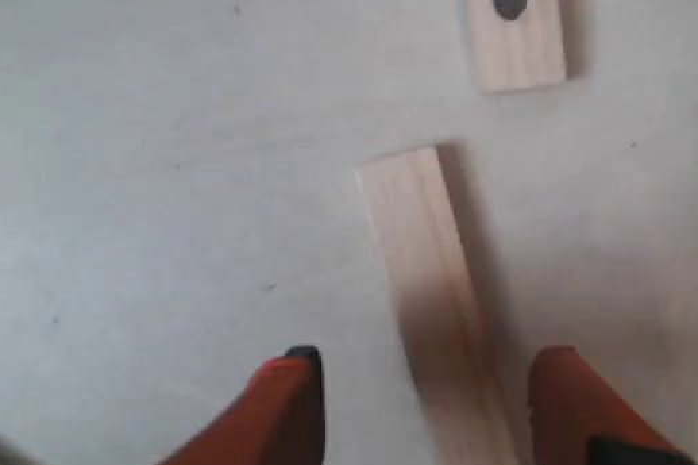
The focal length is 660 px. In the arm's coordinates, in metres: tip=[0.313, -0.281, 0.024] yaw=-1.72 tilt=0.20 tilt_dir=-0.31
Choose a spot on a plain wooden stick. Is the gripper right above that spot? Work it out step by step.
Plain wooden stick: pixel (435, 329)
Going straight down, the gripper lands at: (430, 351)
Gap right in the picture ≈ 0.001 m
Gap up in the picture ≈ 0.004 m
Picture right, in the arm's axes = (cos(yaw), sin(yaw)) = (cos(-1.72), sin(-1.72)) = (-0.149, -0.989)
Picture up, in the arm's axes = (-sin(yaw), cos(yaw)) = (0.989, -0.149)
Move = gap right · picture right + gap up · picture up = 0.001 · (-0.149, -0.989) + 0.004 · (0.989, -0.149) = (0.004, -0.002) m
New position = tip + move = (0.313, -0.281) + (0.004, -0.002) = (0.317, -0.283) m
Length of the move = √(0.004² + (-0.002)²) = 0.004 m
Lined up (within 0.02 m)? 0.004 < 0.02, so yes
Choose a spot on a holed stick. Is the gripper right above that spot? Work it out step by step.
Holed stick: pixel (512, 4)
Going straight down, the gripper lands at: (430, 351)
Gap right in the picture ≈ 0.016 m
Gap up in the picture ≈ 0.070 m
Picture right, in the arm's axes = (cos(yaw), sin(yaw)) = (cos(-1.72), sin(-1.72)) = (-0.149, -0.989)
Picture up, in the arm's axes = (-sin(yaw), cos(yaw)) = (0.989, -0.149)
Move = gap right · picture right + gap up · picture up = 0.016 · (-0.149, -0.989) + 0.070 · (0.989, -0.149) = (0.067, -0.026) m
New position = tip + move = (0.313, -0.281) + (0.067, -0.026) = (0.380, -0.307) m
Length of the move = √(0.067² + (-0.026)²) = 0.072 m
Lined up (within 0.02 m)? 0.072 ≥ 0.02, so no
